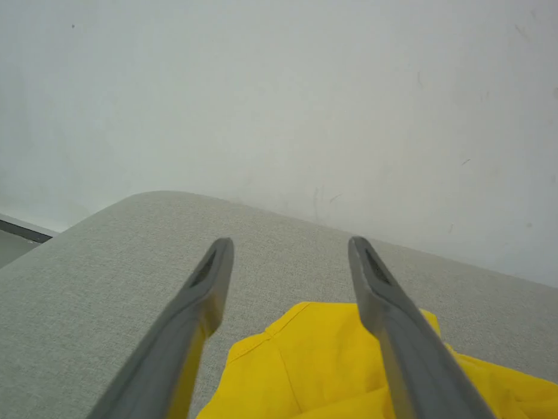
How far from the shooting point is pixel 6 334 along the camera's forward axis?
9.20 inches

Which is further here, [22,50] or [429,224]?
[22,50]

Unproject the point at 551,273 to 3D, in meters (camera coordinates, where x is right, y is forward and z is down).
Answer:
(0.532, 0.513, 0.124)

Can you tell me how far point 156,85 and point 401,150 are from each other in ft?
1.605

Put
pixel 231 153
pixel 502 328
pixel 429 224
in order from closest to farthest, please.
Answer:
pixel 502 328, pixel 429 224, pixel 231 153

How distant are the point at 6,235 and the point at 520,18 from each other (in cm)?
140.8

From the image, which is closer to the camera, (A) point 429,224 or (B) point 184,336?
(B) point 184,336

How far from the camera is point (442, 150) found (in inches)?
19.35

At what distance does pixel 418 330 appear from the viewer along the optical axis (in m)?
0.066

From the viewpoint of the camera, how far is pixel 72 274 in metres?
0.302

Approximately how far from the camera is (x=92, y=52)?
2.026ft

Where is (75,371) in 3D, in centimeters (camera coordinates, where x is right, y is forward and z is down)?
(-14.7, 21.1, 11.6)

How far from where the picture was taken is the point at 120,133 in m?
0.684

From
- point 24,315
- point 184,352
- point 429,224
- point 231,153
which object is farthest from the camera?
point 231,153

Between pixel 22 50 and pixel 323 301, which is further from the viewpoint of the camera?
pixel 22 50

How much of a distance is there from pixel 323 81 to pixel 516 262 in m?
0.506

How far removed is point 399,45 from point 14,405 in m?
0.588

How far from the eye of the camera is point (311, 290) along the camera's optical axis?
31.1 cm

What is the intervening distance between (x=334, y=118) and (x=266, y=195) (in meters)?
0.213

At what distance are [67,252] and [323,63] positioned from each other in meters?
0.454

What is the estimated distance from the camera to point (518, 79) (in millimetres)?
416

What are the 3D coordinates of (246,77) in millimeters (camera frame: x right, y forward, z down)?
(-58, 546, -238)

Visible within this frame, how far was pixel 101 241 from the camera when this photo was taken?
0.362 metres
